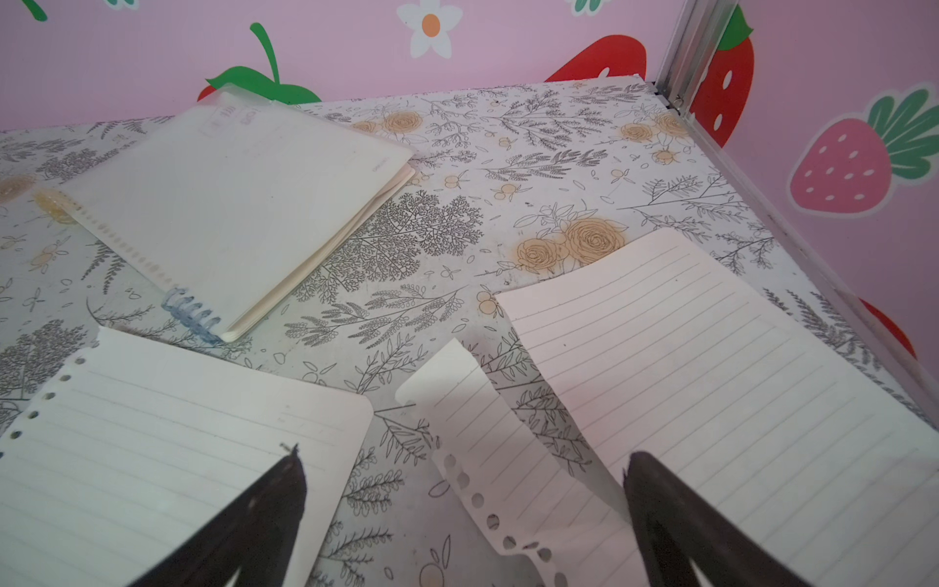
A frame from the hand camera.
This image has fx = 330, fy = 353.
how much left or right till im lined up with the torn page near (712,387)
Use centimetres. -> right: 13.0 centimeters
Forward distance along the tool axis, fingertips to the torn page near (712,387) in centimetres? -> 7.2 centimeters
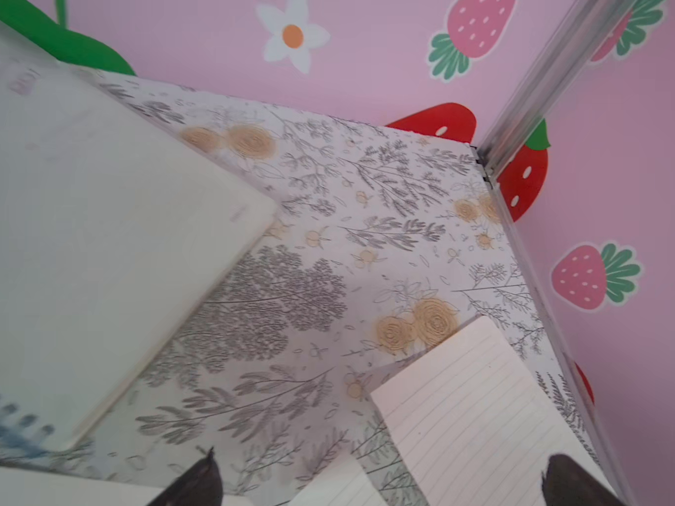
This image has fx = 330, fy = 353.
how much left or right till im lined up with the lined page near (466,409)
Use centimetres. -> right: 6.7 centimeters
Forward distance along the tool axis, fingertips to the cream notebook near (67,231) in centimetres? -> 12.9 centimeters
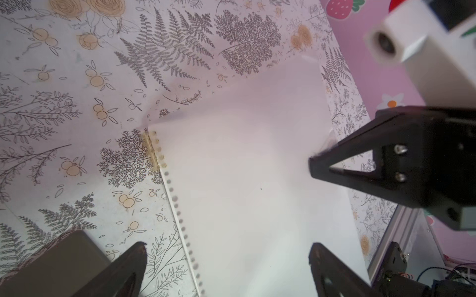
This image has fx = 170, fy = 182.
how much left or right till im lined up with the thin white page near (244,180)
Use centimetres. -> right: 1.8 centimeters
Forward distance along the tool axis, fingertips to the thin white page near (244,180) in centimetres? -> 13.2 centimeters
